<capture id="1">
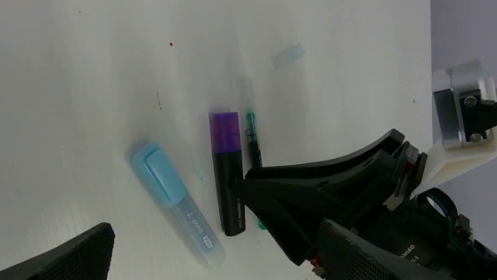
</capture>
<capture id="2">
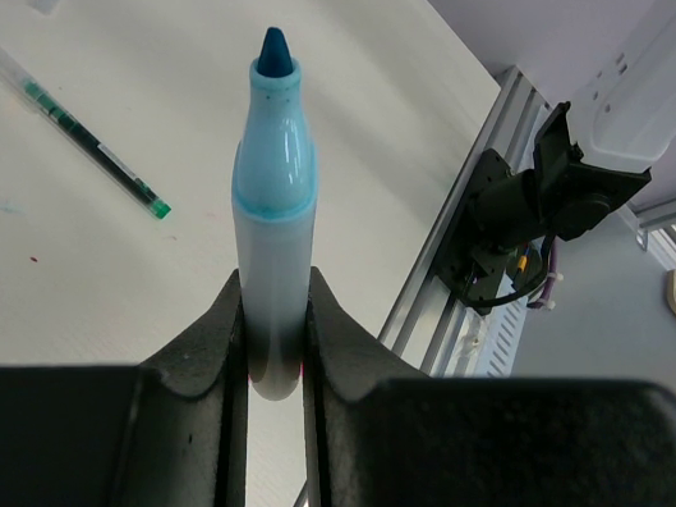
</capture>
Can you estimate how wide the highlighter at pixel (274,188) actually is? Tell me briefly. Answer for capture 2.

The highlighter at pixel (274,188): about 0.5 inches.

